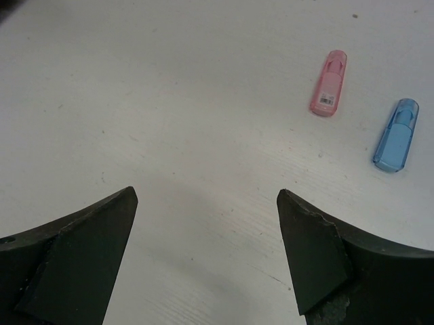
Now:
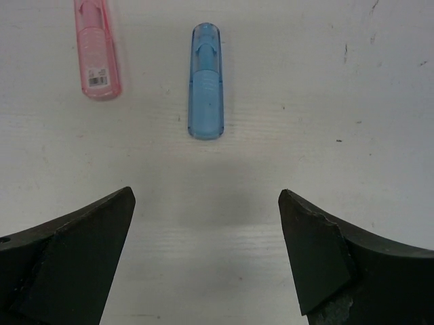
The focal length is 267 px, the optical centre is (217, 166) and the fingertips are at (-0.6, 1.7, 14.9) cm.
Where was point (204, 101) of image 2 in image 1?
[396, 143]
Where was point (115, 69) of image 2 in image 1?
[338, 100]
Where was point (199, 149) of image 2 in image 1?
[374, 174]
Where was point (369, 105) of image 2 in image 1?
out of view
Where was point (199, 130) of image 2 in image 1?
[386, 159]
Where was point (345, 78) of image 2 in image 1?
out of view
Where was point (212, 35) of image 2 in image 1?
[413, 107]
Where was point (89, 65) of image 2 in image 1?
[324, 91]
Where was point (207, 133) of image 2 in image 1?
[391, 164]
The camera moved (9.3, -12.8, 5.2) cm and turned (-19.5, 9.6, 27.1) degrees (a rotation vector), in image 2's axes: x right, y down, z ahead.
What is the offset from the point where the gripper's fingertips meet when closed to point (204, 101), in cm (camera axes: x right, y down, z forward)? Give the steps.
Same point in image 1: (396, 143)
Lens distortion: small
Corrected for the turn = (396, 143) rotated by (19.5, -9.6, -27.1) degrees = (306, -22)
Parallax in y = -22 − 101 = -123 px
Pixels from centre = -22 − 166 = -188 px
Depth = (focal length × move down − pixels from centre × move ahead) / parallax = (267 × (-12.8) − (-188) × 5.2) / (-123) = (-3417.6 − (-977.6)) / (-123) = -2440 / (-123) = 19.8 cm
Right of the camera = (x − centre x) × depth / focal length = (204 − 217) × 19.8 / 267 = -1.0 cm
Down from the camera = (y − centre y) × depth / focal length = (101 − 166) × 19.8 / 267 = -4.8 cm
From the fingertips = (right, down, depth) − fingertips = (-1.0, -4.8, 19.8) − (-0.6, 1.7, 14.9) = (-0.4, -6.5, 4.9) cm
Between the fingers? no
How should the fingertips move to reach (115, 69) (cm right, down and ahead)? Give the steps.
Same point in image 1: (338, 100)
Lens distortion: small
Corrected for the turn = (338, 100) rotated by (19.5, -9.6, -27.1) degrees = (235, -48)
Parallax in x = 235 − 115 = 120 px
Pixels from centre = 235 − 217 = 18 px
Depth = (focal length × move right − pixels from centre × move ahead) / parallax = (267 × 9.3 − 18 × 5.2) / 120 = (2483.1 − 93.6) / 120 = 2389.5 / 120 = 19.9 cm
Right of the camera = (x − centre x) × depth / focal length = (115 − 217) × 19.9 / 267 = -7.6 cm
Down from the camera = (y − centre y) × depth / focal length = (69 − 166) × 19.9 / 267 = -7.2 cm
From the fingertips = (right, down, depth) − fingertips = (-7.6, -7.2, 19.9) − (-0.6, 1.7, 14.9) = (-7.0, -8.9, 5.0) cm
Between the fingers? no
